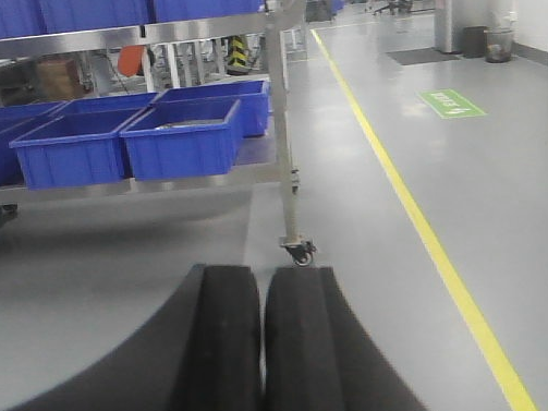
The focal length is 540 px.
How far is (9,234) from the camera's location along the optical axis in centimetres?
247.5

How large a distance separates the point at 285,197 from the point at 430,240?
59.3 centimetres

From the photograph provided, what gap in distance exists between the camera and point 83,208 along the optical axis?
2.68 m

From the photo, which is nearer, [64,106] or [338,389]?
[338,389]

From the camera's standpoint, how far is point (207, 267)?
114 millimetres

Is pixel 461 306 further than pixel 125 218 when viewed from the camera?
No

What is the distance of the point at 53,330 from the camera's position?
175.7 cm

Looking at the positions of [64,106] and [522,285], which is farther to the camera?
[64,106]

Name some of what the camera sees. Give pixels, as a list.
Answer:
- shelf [285,123]

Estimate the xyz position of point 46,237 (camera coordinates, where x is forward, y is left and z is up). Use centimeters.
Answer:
(241.0, 100.8, -14.0)

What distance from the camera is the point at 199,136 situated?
1.72 metres

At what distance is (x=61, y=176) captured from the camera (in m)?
1.77

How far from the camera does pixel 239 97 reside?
211.7cm

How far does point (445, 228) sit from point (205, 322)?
217.2 cm

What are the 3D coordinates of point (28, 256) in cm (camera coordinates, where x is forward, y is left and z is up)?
(225.0, 101.2, -21.2)

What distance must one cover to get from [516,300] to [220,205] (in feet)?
4.28

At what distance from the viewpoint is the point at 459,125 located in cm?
330.2

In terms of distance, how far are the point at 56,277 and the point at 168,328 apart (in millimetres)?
2161
